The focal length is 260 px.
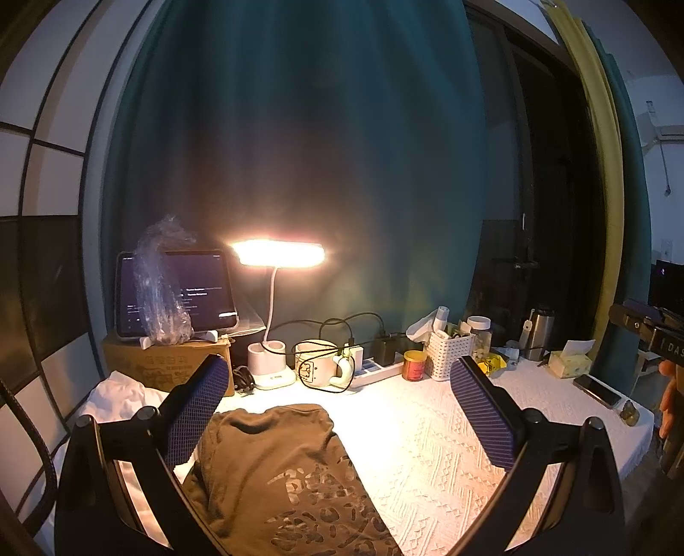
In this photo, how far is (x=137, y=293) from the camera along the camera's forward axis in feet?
1.215

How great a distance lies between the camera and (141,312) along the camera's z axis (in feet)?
1.190

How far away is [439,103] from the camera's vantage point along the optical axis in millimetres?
452

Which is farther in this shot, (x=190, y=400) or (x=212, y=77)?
(x=212, y=77)

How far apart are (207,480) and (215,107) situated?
670 millimetres

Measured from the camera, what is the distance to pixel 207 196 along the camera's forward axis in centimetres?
49.4

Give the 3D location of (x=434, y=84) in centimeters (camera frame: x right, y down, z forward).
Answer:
(21.1, -44.2, 43.5)

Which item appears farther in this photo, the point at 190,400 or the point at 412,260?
the point at 412,260

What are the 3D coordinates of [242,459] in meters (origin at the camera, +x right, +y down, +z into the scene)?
(-0.136, 0.245, 0.286)

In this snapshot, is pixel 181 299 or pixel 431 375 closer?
pixel 181 299

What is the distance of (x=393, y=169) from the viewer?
51.1 centimetres

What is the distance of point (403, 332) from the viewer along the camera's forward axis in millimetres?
638

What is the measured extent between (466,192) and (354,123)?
0.294 meters

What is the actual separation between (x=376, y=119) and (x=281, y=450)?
633mm

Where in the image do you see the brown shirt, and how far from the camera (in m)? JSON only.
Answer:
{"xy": [291, 479], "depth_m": 0.273}

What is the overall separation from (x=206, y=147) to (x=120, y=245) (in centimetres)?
30.6

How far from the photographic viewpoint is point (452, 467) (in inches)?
12.21

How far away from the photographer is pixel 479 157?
497mm
